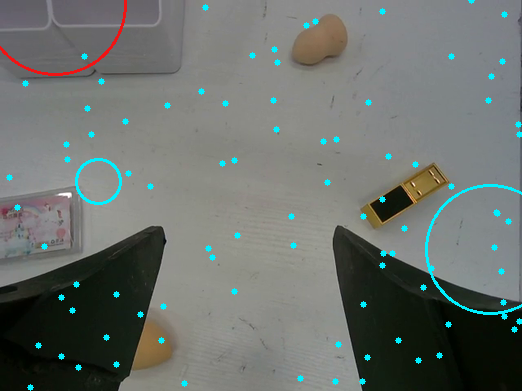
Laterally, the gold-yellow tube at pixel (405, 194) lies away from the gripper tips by 132 millimeters to the right.
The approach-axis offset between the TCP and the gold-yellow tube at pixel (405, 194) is 99 millimeters.
